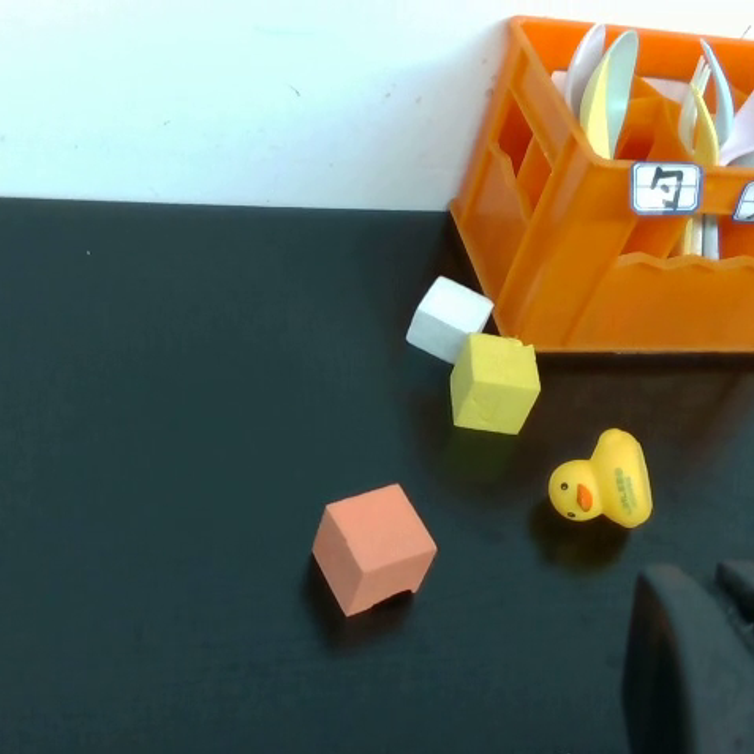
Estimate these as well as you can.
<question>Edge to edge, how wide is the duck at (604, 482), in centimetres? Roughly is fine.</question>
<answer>5 centimetres</answer>
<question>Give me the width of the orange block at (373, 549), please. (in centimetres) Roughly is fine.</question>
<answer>5 centimetres</answer>
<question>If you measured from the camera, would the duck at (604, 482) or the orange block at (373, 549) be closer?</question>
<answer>The orange block</answer>
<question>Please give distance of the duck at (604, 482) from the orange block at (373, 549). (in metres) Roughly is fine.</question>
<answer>0.14 metres</answer>
